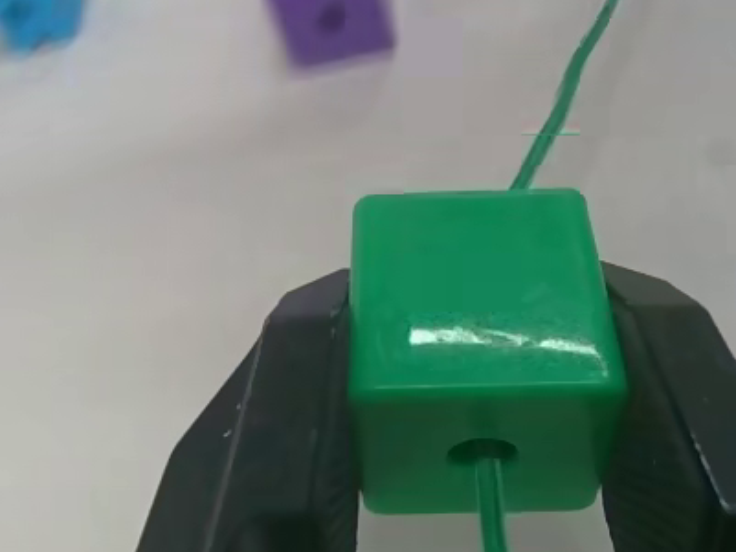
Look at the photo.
Need depth of the dark green block at (x=485, y=343) from the camera.
Answer: 0.074 metres
What's the distance to pixel (x=569, y=305) from the camera position?
Answer: 0.075 metres
Pixel (x=461, y=301) is how far from the camera?
Answer: 0.077 metres
Has pixel (x=509, y=457) got more than 0.2 metres of space between it and the camera? Write 1 for yes and 0 for no.
Answer: 0
Distance of pixel (x=239, y=420) from camera < 0.05 metres? Write 1 for yes and 0 for no.
Answer: 0
Taking 0.037 metres as the threshold, is pixel (x=390, y=413) beyond it from the camera? Write 1 for yes and 0 for no.
Answer: 1
How far is pixel (x=232, y=457) from where the picture was taken?
Answer: 0.063 metres
Is the camera more than 0.05 metres away from pixel (x=406, y=369)? Write 1 for yes and 0 for no.
Answer: 1
